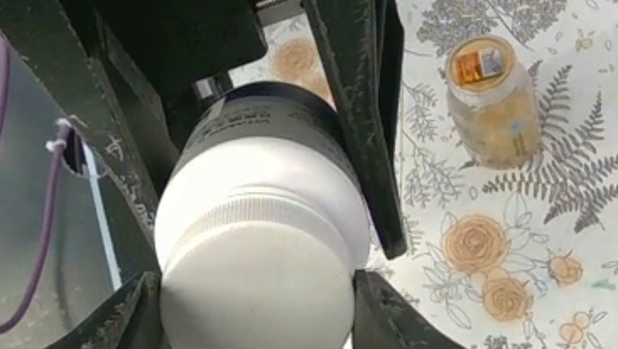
Q1. How much further from the camera does the surface at (546, 113) appear to be than the surface at (512, 91)?
[a] 13.7 centimetres
[b] 2.8 centimetres
[c] 4.7 centimetres
[d] 8.1 centimetres
A1. [d] 8.1 centimetres

Q2. Which is closer to the camera if you compare the surface at (157, 108) and the surface at (335, 218)?
[a] the surface at (157, 108)
[b] the surface at (335, 218)
A2. [b] the surface at (335, 218)

Q3. What is the depth value of the surface at (134, 331)?
[a] 16.8 centimetres
[b] 6.5 centimetres
[c] 10.4 centimetres
[d] 4.0 centimetres
A3. [c] 10.4 centimetres

Q4. Estimate the distance that separates the surface at (335, 218) and the surface at (92, 78).
[a] 7.1 centimetres
[b] 10.5 centimetres
A4. [a] 7.1 centimetres

Q5. Which one is more distant from the lens: the surface at (108, 233) or the surface at (92, 78)?
[a] the surface at (92, 78)
[b] the surface at (108, 233)
A5. [b] the surface at (108, 233)

Q6. Report the point-to-point distance between the surface at (546, 113) and the surface at (157, 108).
[a] 10.7 centimetres
[b] 19.3 centimetres
[c] 34.6 centimetres
A6. [c] 34.6 centimetres

